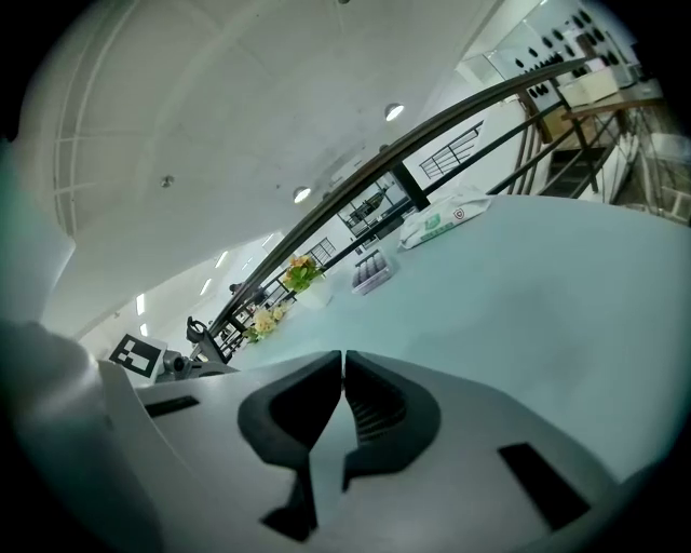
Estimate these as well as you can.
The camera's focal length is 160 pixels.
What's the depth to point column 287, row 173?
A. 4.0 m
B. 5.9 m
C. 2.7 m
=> A
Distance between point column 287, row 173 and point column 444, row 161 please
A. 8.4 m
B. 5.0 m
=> B
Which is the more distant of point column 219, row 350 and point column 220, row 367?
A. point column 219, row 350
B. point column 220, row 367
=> A
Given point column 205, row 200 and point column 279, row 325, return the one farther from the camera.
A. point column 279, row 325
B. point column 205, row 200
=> B
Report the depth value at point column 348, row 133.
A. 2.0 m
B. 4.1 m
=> B
